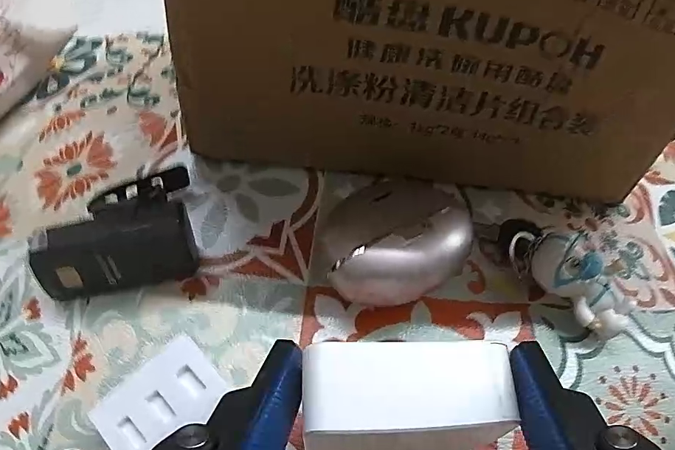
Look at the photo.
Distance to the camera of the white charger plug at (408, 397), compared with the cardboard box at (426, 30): closer.
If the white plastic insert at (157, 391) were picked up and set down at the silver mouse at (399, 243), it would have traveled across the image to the right.
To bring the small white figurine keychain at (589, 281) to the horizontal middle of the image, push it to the left.
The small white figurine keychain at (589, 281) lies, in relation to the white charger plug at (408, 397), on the right side of it in the image.
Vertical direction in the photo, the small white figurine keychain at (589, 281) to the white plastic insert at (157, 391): down.
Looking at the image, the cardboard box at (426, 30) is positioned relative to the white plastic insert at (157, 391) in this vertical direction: up.
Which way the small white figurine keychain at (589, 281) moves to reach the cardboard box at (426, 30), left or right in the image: left.
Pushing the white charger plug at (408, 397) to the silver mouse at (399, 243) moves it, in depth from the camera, farther
